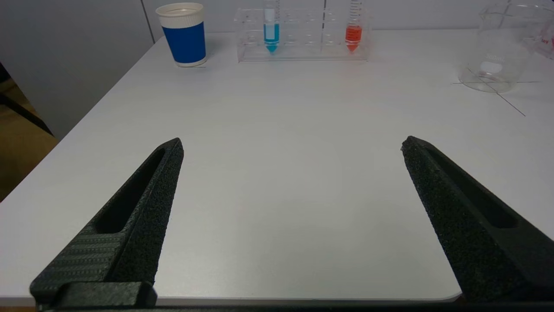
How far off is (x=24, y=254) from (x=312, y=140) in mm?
302

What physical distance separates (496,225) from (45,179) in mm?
394

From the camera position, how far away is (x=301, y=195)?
0.913 ft

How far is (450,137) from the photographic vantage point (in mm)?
343

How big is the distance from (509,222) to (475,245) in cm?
1.1

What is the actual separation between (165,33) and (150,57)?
0.098 m

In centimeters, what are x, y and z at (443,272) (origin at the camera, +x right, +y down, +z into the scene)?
(13.2, 9.3, 21.6)

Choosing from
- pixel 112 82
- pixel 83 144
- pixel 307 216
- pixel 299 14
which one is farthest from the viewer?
pixel 112 82

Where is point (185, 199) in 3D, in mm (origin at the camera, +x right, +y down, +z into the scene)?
(-89, 45, 280)

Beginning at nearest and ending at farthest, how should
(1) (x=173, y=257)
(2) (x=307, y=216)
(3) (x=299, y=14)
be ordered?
1. (1) (x=173, y=257)
2. (2) (x=307, y=216)
3. (3) (x=299, y=14)

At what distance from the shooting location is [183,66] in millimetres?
510

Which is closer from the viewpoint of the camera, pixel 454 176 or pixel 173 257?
pixel 454 176

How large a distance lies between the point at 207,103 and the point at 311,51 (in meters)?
0.236

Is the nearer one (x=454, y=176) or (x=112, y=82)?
(x=454, y=176)

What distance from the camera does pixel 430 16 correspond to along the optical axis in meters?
0.619

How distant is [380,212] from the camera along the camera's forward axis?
0.261 metres

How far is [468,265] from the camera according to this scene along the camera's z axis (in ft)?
0.258

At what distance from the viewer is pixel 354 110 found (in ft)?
1.276

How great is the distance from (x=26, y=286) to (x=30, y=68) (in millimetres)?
811

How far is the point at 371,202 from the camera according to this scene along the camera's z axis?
10.61 inches

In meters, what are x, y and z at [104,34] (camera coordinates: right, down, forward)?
(-0.427, -0.302, 0.699)

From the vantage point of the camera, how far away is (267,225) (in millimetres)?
253

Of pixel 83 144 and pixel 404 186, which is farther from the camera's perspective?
pixel 83 144
